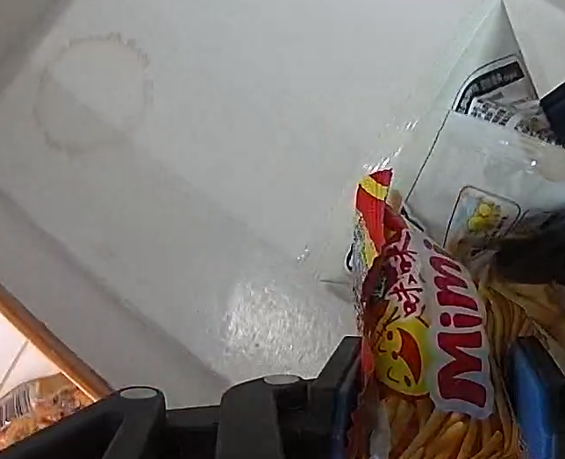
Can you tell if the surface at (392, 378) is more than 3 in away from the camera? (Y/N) Y
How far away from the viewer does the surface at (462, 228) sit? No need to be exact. roughly 16 cm
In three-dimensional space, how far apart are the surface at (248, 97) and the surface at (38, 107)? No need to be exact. roughly 9 cm
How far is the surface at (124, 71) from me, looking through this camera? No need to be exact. roughly 25 cm
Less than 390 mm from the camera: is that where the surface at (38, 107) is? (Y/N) Y
